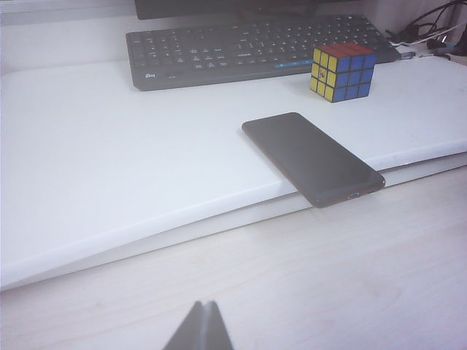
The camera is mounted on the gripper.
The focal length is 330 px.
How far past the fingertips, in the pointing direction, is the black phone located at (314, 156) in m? The black phone located at (314, 156): 0.221 meters.
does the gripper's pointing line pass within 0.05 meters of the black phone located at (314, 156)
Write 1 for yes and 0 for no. 0
